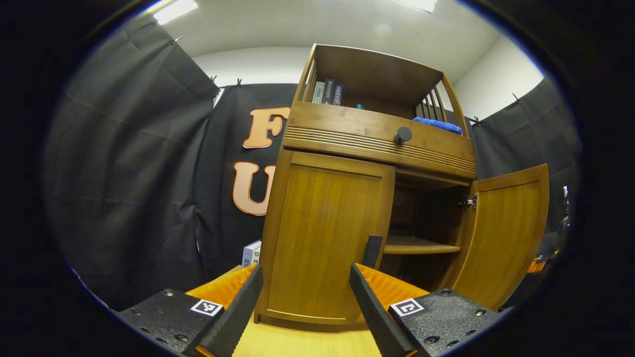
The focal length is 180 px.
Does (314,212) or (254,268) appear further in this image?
(314,212)

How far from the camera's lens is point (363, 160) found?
1.184 ft

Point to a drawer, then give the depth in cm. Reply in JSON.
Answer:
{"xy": [379, 137], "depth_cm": 37.0}

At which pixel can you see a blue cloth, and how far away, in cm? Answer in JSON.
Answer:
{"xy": [437, 124], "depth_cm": 40.6}

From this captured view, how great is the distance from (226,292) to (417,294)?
130 millimetres

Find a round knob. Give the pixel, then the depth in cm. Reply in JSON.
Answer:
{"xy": [403, 135], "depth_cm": 33.9}

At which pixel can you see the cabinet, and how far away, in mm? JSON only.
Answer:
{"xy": [365, 198], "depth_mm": 357}

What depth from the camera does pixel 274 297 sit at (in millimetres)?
333

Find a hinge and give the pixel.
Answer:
[469, 202]

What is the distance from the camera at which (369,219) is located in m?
0.355

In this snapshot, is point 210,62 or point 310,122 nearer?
point 310,122

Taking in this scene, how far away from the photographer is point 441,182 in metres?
0.379

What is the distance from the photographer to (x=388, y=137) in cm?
37.1

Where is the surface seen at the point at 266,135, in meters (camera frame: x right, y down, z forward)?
(-0.282, -0.272, 0.945)

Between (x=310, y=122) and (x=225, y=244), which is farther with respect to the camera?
(x=225, y=244)

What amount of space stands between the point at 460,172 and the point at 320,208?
365 mm

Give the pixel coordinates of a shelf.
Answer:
[418, 247]

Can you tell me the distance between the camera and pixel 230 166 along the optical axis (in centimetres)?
92.4

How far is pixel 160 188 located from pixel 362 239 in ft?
2.727

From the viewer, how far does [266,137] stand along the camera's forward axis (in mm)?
944

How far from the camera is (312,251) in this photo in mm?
345

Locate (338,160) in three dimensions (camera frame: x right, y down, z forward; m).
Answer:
(0.043, -0.042, 0.359)

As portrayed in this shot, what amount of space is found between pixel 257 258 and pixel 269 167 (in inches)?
21.75
